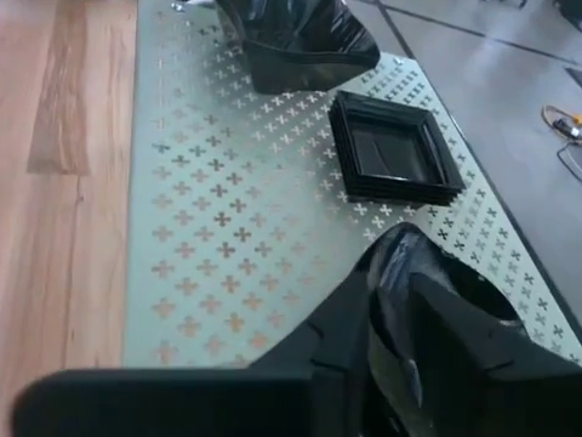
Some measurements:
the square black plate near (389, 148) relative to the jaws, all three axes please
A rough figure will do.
Right by 0.01 metres, up by 0.02 metres, forward by 0.12 metres

